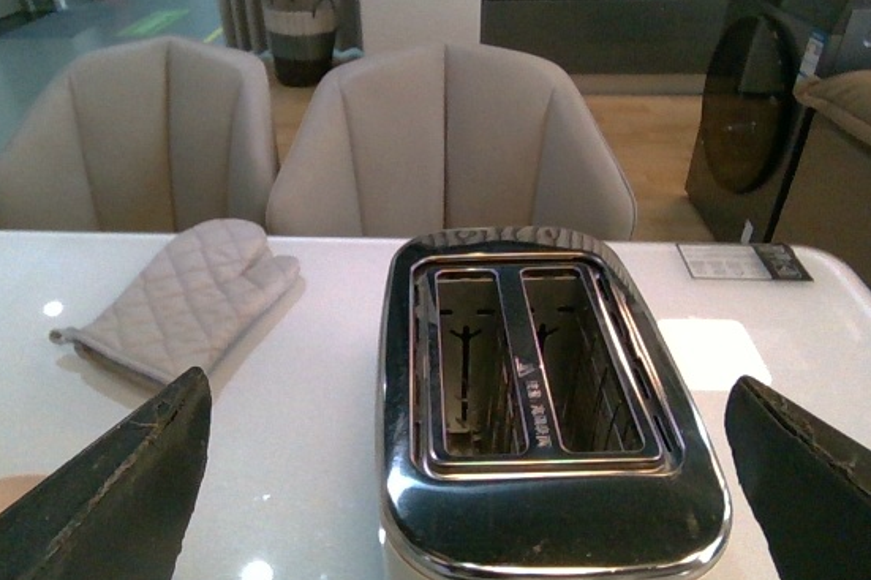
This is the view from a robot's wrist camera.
jaw alignment to the toaster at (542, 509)	right: 44 millimetres, down: 150 millimetres
forward distance from the fingertips along the tool axis to the toaster	94 millimetres
